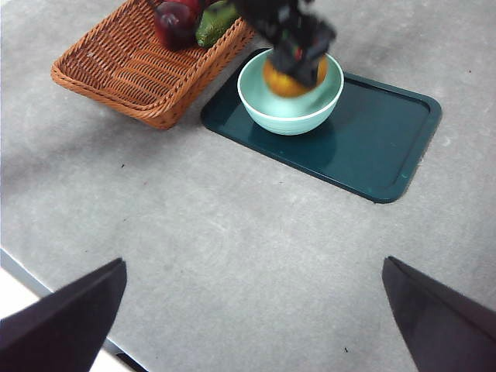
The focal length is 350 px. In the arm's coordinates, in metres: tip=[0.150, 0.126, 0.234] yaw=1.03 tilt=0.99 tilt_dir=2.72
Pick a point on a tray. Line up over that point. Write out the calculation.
Tray: pixel (366, 150)
Where the gripper would land: (295, 363)
Gap right in the image ≈ 0.093 m
Gap up in the image ≈ 0.216 m
Image right, in the arm's axes = (cos(yaw), sin(yaw)) = (cos(1.03), sin(1.03)) = (0.515, 0.857)
Image up, in the arm's axes = (-sin(yaw), cos(yaw)) = (-0.857, 0.515)
Move = gap right · image right + gap up · image up = 0.093 · (0.515, 0.857) + 0.216 · (-0.857, 0.515) = (-0.137, 0.191) m
Target = tip + move = (0.150, 0.126) + (-0.137, 0.191) = (0.013, 0.317) m
Length of the move = √((-0.137)² + 0.191²) = 0.235 m
Already lined up (within 0.02 m)? 0.235 ≥ 0.02, so no
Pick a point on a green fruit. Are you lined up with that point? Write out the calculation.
Green fruit: pixel (221, 15)
Where the gripper would land: (295, 363)
Gap right in the image ≈ -0.071 m
Gap up in the image ≈ 0.416 m
Image right, in the arm's axes = (cos(yaw), sin(yaw)) = (cos(1.03), sin(1.03)) = (0.515, 0.857)
Image up, in the arm's axes = (-sin(yaw), cos(yaw)) = (-0.857, 0.515)
Move = gap right · image right + gap up · image up = -0.071 · (0.515, 0.857) + 0.416 · (-0.857, 0.515) = (-0.393, 0.153) m
Target = tip + move = (0.150, 0.126) + (-0.393, 0.153) = (-0.243, 0.279) m
Length of the move = √((-0.393)² + 0.153²) = 0.422 m
Lined up (within 0.02 m)? 0.422 ≥ 0.02, so no
